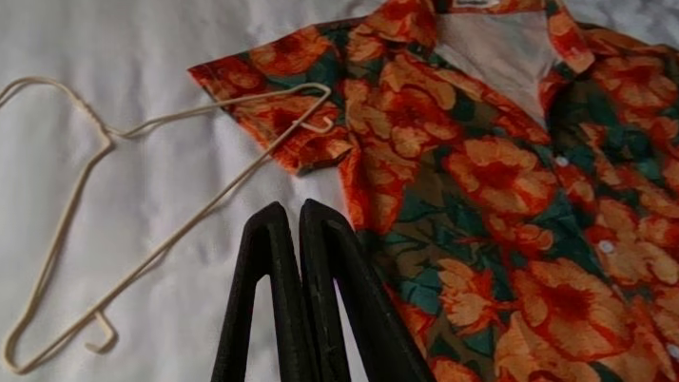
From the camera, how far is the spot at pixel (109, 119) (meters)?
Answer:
0.529
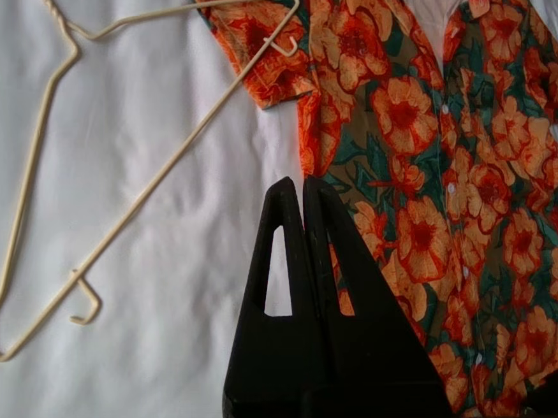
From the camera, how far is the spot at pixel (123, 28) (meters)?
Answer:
0.326
